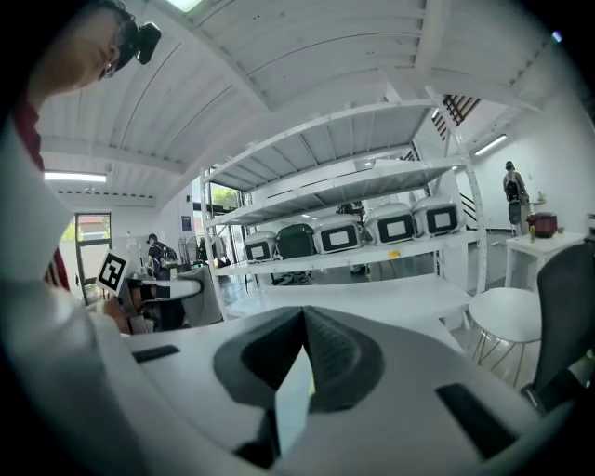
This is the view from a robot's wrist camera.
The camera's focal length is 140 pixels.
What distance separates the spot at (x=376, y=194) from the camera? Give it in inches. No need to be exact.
47
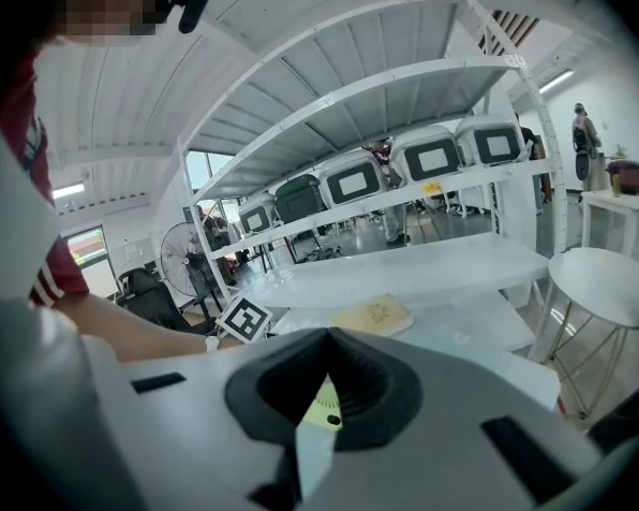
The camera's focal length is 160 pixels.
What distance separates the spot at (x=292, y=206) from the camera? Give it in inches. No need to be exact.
35
